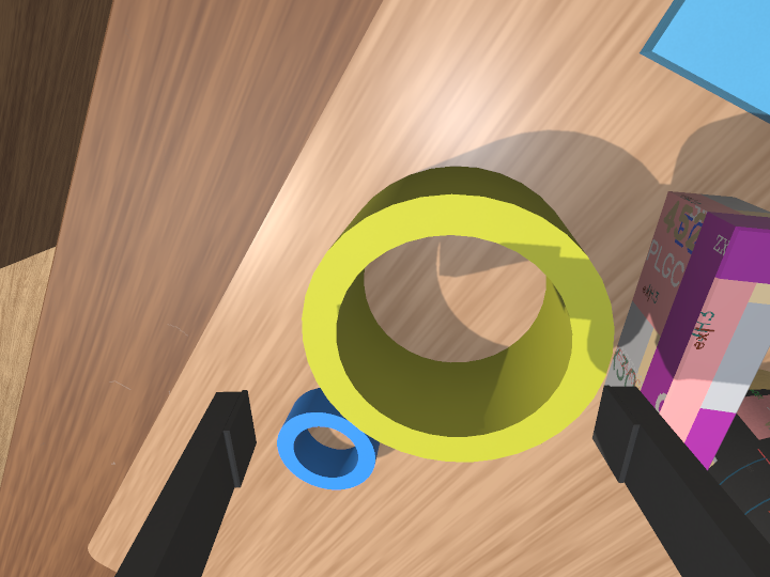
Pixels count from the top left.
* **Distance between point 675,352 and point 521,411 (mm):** 52
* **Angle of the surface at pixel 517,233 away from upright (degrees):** 90
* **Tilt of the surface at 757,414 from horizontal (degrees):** 90
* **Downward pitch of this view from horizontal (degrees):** 64
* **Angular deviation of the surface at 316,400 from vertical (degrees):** 0
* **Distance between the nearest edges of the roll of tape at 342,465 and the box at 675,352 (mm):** 104
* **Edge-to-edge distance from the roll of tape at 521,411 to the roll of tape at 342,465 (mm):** 25
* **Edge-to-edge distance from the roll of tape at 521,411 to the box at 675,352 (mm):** 21
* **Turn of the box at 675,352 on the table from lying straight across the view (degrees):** 87
